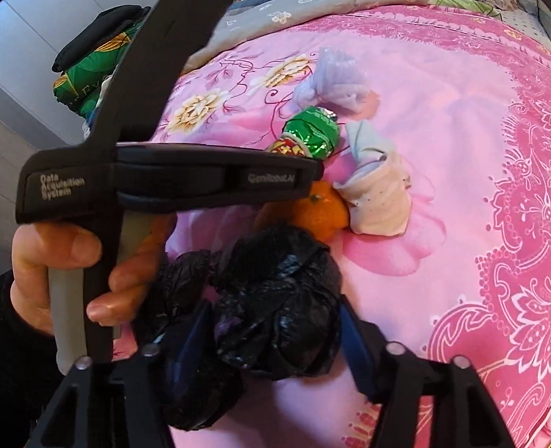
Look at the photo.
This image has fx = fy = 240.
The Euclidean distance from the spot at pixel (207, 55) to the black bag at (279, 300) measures 0.585 m.
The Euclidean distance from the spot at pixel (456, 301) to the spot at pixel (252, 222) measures 0.149 m.
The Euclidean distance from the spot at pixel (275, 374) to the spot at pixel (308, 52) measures 0.407 m.
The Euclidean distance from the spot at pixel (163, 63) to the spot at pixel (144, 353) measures 0.102 m.
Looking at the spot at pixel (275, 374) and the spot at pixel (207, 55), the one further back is the spot at pixel (207, 55).
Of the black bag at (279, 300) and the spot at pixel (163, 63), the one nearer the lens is the spot at pixel (163, 63).
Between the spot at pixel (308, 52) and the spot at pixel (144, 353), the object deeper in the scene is the spot at pixel (308, 52).
